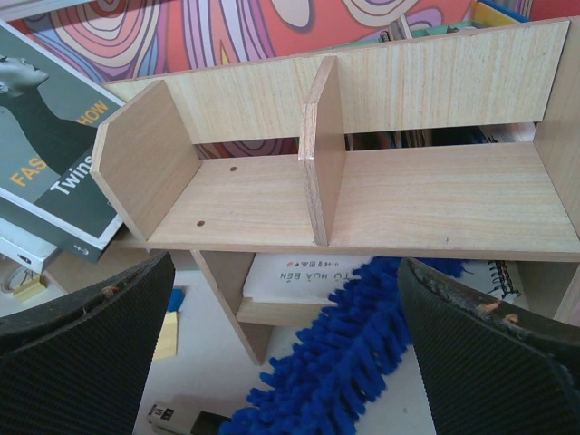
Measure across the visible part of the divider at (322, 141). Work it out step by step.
Physical span ≈ 16.1 cm
Edges: (322, 61), (322, 245)
Span in the image = 245 - 61 = 184 px
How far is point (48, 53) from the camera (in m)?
0.383
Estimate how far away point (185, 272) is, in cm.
67.8
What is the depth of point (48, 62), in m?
0.378
